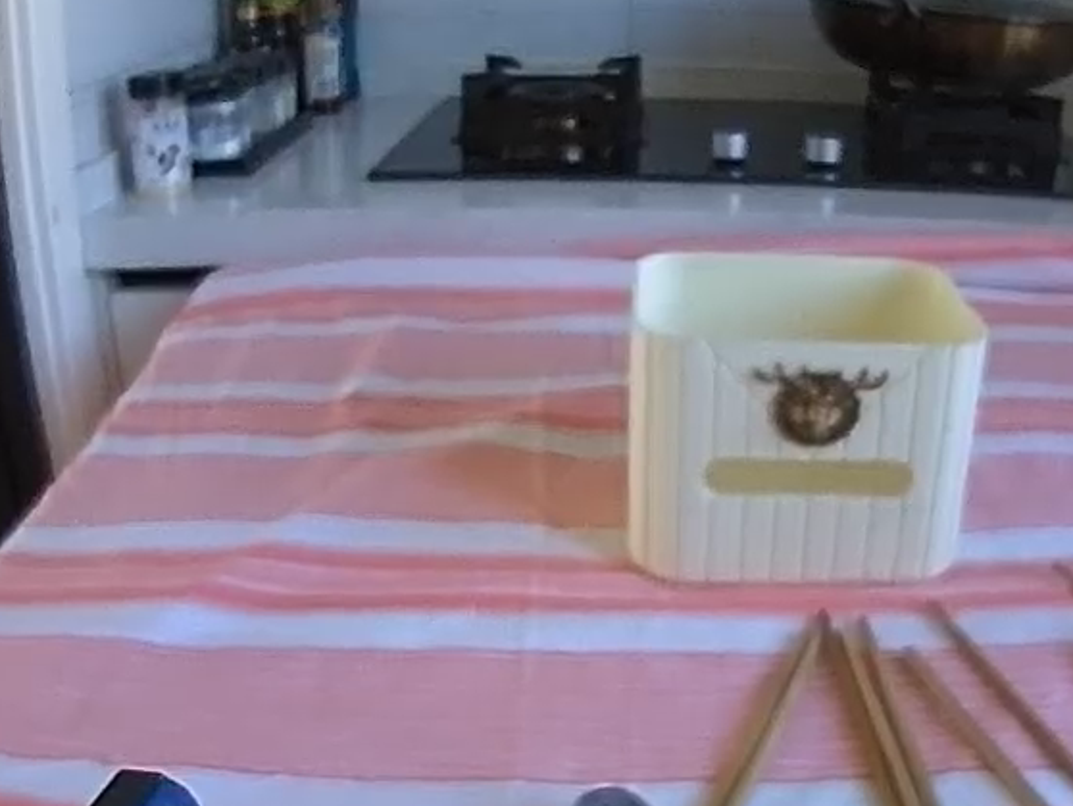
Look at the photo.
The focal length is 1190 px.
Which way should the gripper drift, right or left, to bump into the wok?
right
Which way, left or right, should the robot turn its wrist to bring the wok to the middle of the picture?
right
